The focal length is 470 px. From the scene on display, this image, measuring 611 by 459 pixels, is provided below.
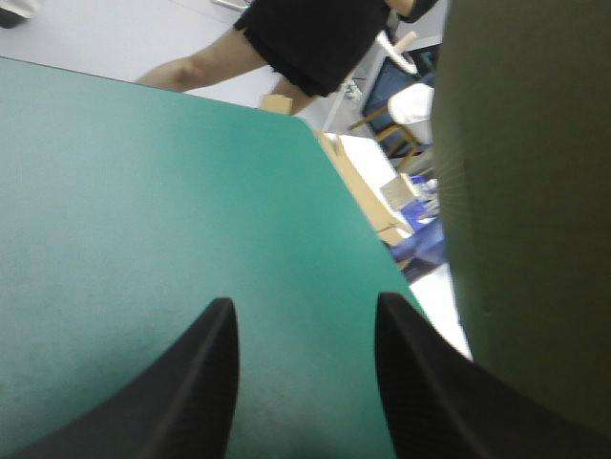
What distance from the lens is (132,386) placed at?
0.079 m

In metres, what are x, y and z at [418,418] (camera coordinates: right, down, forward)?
(0.020, 0.037, 0.083)

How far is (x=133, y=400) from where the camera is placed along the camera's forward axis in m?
0.075

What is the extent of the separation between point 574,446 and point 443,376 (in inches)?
0.92

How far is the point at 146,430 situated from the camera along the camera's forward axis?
0.066 metres

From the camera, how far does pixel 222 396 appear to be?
0.100 m

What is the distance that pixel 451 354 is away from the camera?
8.6 cm

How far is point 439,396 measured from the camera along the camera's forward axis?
73 mm

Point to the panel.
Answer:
(525, 183)

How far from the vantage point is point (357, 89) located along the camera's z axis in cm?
344.5

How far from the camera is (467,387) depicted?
0.075 m

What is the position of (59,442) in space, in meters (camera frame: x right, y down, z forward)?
(-0.032, 0.031, 0.063)

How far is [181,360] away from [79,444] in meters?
0.025

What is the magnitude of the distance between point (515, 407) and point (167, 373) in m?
0.056
